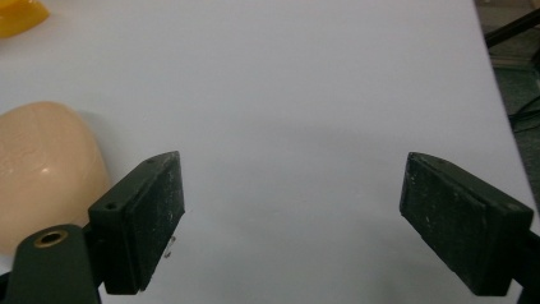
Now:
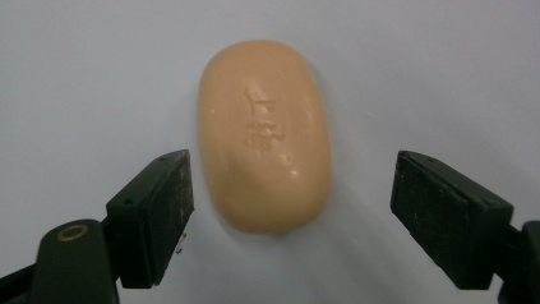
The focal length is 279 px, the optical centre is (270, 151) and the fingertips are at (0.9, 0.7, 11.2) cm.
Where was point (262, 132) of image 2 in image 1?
[14, 156]
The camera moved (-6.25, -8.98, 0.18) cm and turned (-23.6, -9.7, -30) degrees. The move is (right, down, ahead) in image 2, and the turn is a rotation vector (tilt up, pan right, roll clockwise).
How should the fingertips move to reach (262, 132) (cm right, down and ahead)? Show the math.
Match in image 1: (14, 156)
Lens distortion: small
Without the rotation = (14, 156) rotated by (23.6, 9.7, 30) degrees = (115, -81)
Shift in y = -81 - 132 = -213 px
Pixels from centre = -81 - 151 = -232 px
Depth = (focal length * move down - pixels from centre * move ahead) / shift = (279 * (-8.98) - (-232) * 0.18) / (-213) = (-2505.42 - (-41.76)) / (-213) = -2463.66 / (-213) = 11.6 cm
Right of the camera = (x - centre x) * depth / focal length = (262 - 270) * 11.6 / 279 = -0.3 cm
Down from the camera = (y - centre y) * depth / focal length = (132 - 151) * 11.6 / 279 = -0.8 cm
From the fingertips = (right, down, depth) - fingertips = (-0.3, -0.8, 11.6) - (0.9, 0.7, 11.2) = (-1.2, -1.5, 0.4) cm
Between the fingers? maybe
